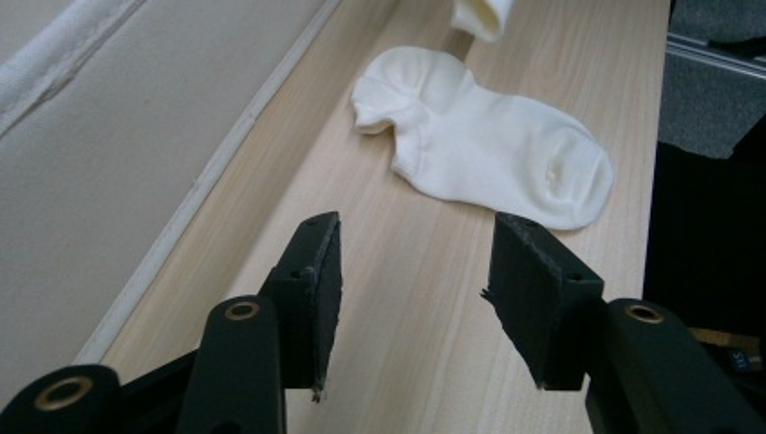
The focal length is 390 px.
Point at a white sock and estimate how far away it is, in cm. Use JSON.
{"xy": [495, 152], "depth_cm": 22.3}
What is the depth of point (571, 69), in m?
0.256
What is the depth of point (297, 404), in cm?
16.7
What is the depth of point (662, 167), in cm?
33.7
